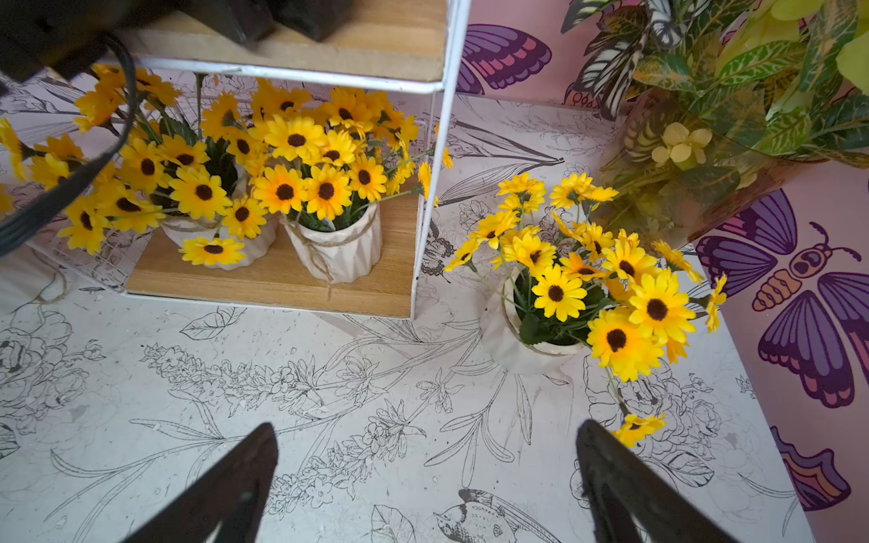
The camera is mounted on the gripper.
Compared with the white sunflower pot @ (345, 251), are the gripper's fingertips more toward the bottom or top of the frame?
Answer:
bottom
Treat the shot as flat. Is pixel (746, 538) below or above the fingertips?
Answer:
below
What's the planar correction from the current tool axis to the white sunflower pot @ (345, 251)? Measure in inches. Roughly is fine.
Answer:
left: 3, down: 1
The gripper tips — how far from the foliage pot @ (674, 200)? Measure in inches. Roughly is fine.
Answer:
14
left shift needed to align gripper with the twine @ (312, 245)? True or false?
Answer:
true
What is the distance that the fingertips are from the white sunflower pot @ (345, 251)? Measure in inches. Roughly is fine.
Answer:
8
